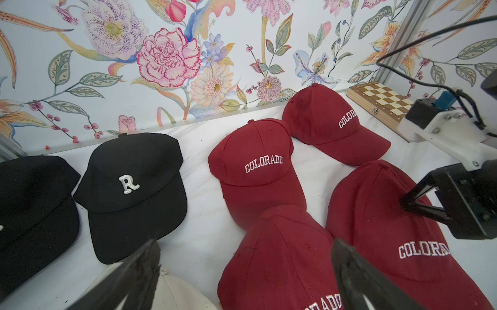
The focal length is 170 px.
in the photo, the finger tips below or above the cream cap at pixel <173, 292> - Above
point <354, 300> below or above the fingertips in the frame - Below
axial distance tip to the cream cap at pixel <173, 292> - 1.8 in
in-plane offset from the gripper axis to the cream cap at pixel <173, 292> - Left 3.2 in / down 5.3 in
